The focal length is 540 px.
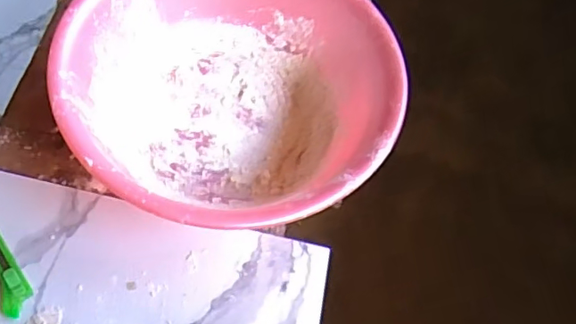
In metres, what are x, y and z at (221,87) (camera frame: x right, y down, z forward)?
(-0.094, -0.105, 0.767)

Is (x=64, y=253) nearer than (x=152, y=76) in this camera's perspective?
Yes

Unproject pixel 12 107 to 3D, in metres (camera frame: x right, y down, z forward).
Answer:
(-0.379, -0.077, 0.707)

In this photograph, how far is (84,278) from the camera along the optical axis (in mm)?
591

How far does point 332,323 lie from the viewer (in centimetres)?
143.9

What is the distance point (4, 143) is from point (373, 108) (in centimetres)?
47.4

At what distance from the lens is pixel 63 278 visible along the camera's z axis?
1.925 feet

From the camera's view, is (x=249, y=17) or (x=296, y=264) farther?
(x=249, y=17)

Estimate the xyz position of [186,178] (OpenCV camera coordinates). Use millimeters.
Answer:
(-131, 21, 691)

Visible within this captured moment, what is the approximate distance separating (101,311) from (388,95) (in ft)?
1.373

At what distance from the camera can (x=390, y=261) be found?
6.635 feet

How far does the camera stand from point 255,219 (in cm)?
56.4

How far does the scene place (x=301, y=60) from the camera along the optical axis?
0.807m

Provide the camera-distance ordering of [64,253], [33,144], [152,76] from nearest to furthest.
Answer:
[64,253] < [33,144] < [152,76]

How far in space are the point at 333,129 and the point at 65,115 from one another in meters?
0.350

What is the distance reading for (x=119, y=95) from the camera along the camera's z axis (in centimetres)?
72.3

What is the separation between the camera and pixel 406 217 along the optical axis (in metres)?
1.979

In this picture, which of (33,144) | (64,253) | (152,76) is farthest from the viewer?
(152,76)

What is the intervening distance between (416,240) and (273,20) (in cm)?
135.1

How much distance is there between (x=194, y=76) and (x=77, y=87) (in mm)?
189

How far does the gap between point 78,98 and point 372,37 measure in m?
0.372

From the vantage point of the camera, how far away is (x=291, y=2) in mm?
785

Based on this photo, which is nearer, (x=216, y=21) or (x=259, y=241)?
(x=259, y=241)
